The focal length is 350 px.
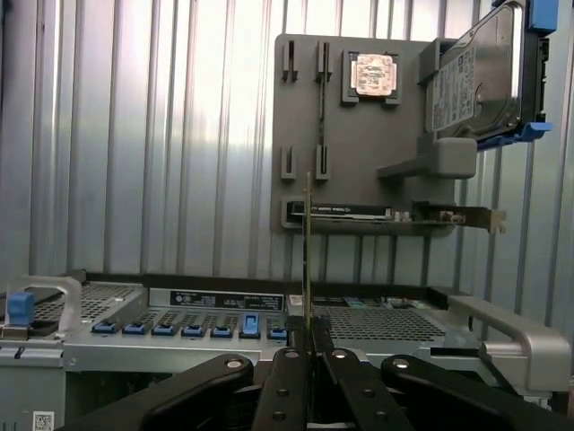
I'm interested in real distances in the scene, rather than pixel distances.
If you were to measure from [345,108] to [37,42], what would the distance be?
0.338 meters

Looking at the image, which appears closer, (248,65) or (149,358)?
(149,358)

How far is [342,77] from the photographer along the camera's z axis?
1.243 ft

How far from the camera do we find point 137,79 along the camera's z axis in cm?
38.0

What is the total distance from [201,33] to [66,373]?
345mm

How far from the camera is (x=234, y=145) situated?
388mm

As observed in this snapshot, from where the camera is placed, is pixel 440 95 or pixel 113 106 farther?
pixel 113 106

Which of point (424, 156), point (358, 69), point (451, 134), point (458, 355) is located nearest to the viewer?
point (458, 355)

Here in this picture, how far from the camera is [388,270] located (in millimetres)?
405

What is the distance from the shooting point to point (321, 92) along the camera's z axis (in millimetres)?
380

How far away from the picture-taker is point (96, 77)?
37.7cm

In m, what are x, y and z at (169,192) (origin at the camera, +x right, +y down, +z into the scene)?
(-0.128, -0.030, 0.386)

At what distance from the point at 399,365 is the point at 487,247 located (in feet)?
1.228

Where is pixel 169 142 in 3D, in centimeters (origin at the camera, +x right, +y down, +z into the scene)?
(-12.7, -8.5, 38.4)

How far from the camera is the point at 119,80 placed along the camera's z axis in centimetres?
37.9

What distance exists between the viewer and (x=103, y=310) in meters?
0.293

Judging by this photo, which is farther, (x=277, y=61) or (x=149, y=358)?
(x=277, y=61)

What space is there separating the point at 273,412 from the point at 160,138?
1.180 feet

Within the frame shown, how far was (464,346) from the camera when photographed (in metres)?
0.255

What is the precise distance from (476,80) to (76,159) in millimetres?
399

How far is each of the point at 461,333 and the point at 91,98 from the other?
0.420 meters

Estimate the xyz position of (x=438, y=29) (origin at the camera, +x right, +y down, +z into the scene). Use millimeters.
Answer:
(174, -218, 400)

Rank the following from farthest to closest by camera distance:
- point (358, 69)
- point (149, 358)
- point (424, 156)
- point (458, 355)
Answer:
point (358, 69) > point (424, 156) > point (458, 355) > point (149, 358)
